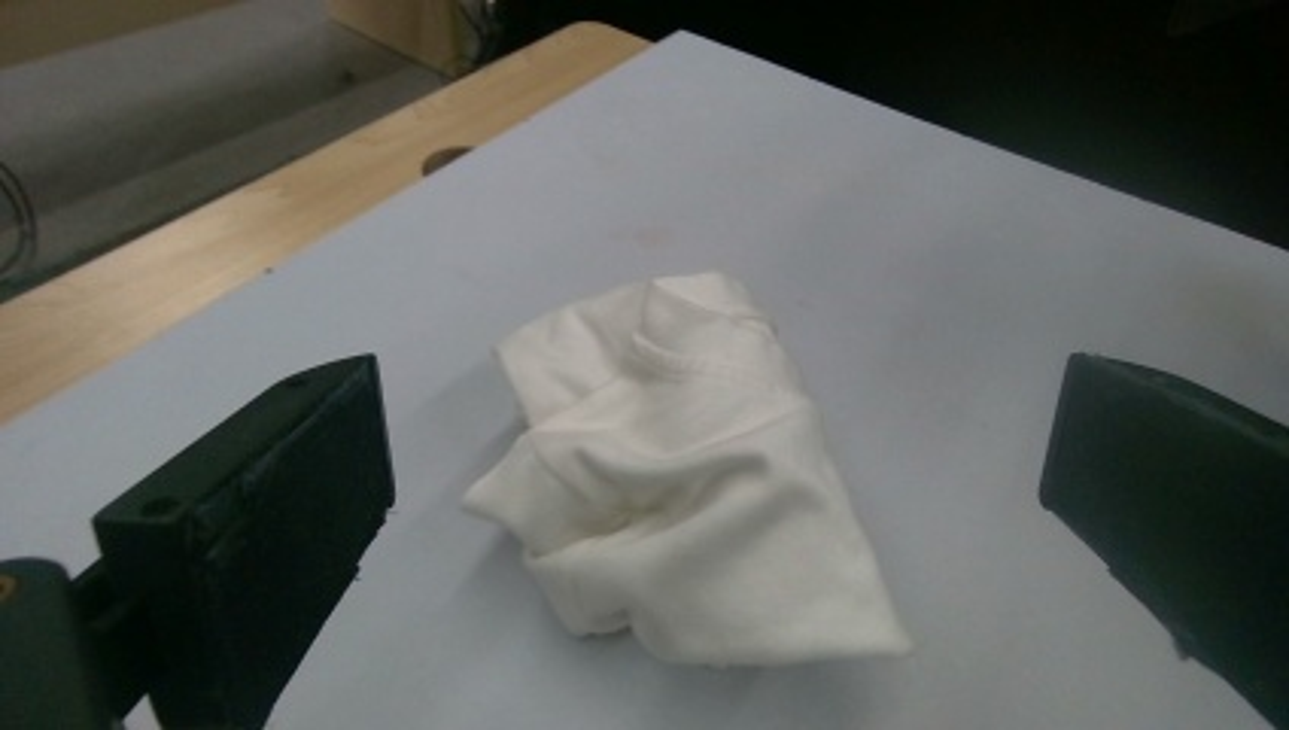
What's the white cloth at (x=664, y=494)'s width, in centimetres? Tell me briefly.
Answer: In reality, the white cloth at (x=664, y=494) is 10.2 cm wide.
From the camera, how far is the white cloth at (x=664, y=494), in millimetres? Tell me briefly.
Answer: The depth of the white cloth at (x=664, y=494) is 197 mm.
